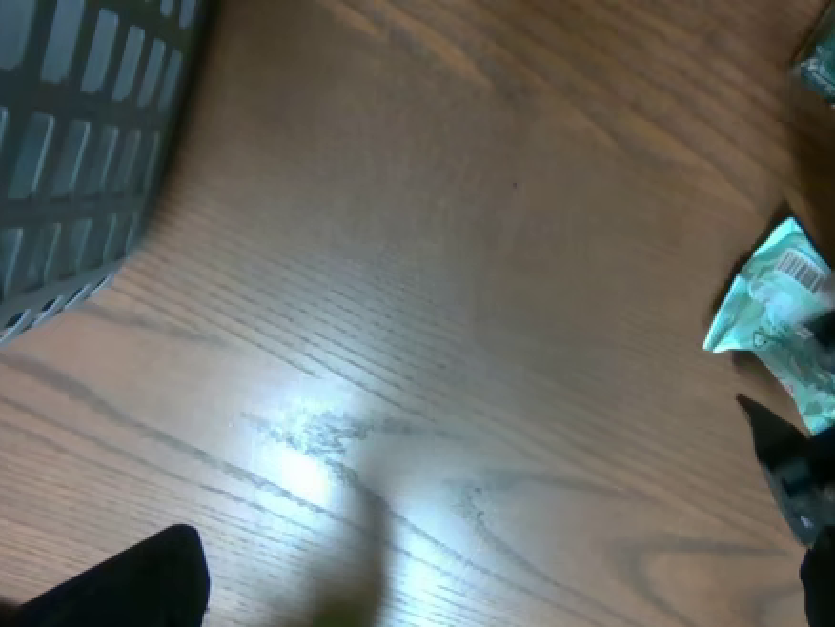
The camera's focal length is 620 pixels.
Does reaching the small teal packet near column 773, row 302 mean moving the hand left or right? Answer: Right
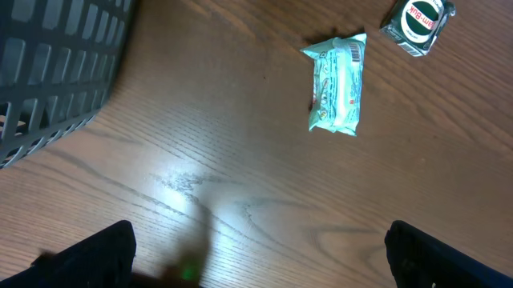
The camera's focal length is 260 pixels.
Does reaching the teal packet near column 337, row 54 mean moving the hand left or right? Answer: Right
